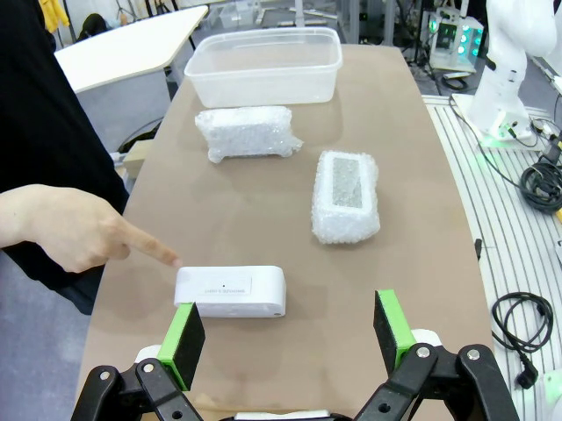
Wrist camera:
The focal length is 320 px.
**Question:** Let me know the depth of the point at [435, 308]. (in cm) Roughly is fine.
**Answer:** Around 40 centimetres.

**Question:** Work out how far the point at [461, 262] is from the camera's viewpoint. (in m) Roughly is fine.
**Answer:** Somewhere near 0.43 metres.

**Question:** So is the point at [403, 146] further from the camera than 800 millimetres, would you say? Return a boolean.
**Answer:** False

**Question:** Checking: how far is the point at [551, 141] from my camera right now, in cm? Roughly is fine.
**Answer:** It's roughly 72 centimetres from the lens.

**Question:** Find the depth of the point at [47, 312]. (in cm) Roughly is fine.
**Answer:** I'd estimate 137 centimetres.

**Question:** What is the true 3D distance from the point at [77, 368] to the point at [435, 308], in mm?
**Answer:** Roughly 1599 millimetres in a straight line.

